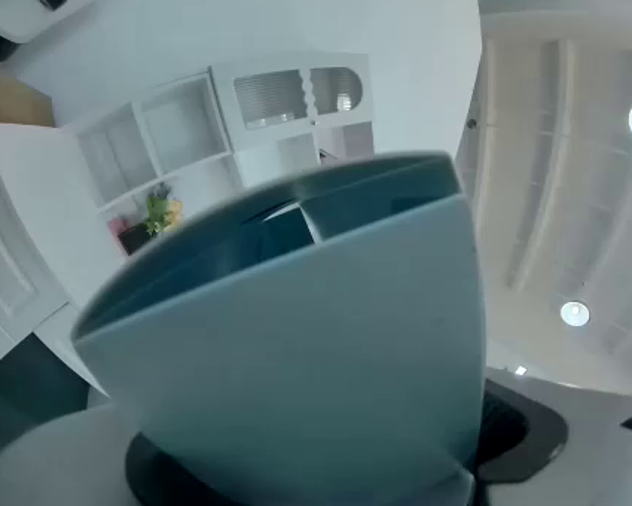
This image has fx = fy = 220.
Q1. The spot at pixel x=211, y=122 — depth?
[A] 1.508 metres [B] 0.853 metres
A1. B

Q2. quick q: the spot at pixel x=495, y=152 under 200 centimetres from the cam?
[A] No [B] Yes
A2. A

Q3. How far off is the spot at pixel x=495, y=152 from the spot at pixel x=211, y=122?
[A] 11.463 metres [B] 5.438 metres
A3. B

